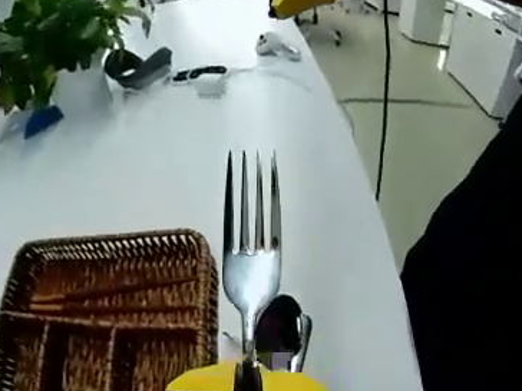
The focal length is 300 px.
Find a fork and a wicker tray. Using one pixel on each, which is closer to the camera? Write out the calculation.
Fork: pixel (251, 268), depth ≈ 12.5 cm
Wicker tray: pixel (134, 325), depth ≈ 23.8 cm
Depths: 12.5 < 23.8
Answer: fork
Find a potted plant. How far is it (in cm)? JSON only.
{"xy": [56, 35], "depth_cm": 38.7}
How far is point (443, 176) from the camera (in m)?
1.327
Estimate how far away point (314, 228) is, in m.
0.343
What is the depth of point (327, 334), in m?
0.268
